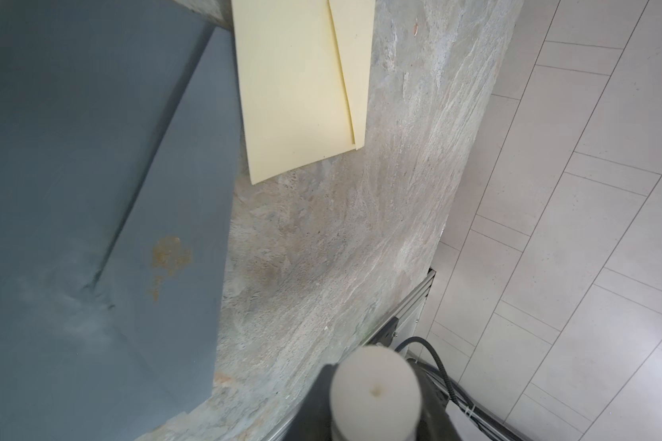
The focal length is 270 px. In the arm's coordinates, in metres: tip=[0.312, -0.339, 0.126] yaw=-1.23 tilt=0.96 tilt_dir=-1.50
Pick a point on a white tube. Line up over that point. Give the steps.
White tube: pixel (376, 387)
Going straight down, the gripper lands at: (195, 242)
Gap right in the picture: about -0.008 m (measured in the arm's xy plane; from this camera angle, the point appears right of the landing spot)
Gap up in the picture: about 0.021 m (measured in the arm's xy plane; from this camera angle, the point appears below the landing spot)
Picture right, in the arm's axes = (cos(yaw), sin(yaw)) = (cos(-1.23), sin(-1.23)) = (0.334, -0.942)
Picture up, in the arm's axes = (-sin(yaw), cos(yaw)) = (0.942, 0.334)
Move = gap right * picture right + gap up * picture up = -0.008 * (0.334, -0.942) + 0.021 * (0.942, 0.334) = (0.017, 0.015) m
Target = tip + move = (0.312, -0.339) + (0.017, 0.015) = (0.329, -0.324) m
Length of the move = sqrt(0.017^2 + 0.015^2) = 0.023 m
Already lined up (within 0.02 m)? 0.023 >= 0.02, so no
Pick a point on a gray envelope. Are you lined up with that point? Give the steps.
Gray envelope: pixel (103, 177)
Going straight down, the gripper lands at: (195, 242)
Gap right in the picture: about -0.018 m
Gap up in the picture: about 0.046 m
Picture right, in the arm's axes = (cos(yaw), sin(yaw)) = (cos(-1.23), sin(-1.23)) = (0.334, -0.942)
Picture up, in the arm's axes = (-sin(yaw), cos(yaw)) = (0.942, 0.334)
Move = gap right * picture right + gap up * picture up = -0.018 * (0.334, -0.942) + 0.046 * (0.942, 0.334) = (0.037, 0.032) m
Target = tip + move = (0.312, -0.339) + (0.037, 0.032) = (0.349, -0.307) m
Length of the move = sqrt(0.037^2 + 0.032^2) = 0.049 m
Lined up (within 0.02 m)? 0.049 >= 0.02, so no
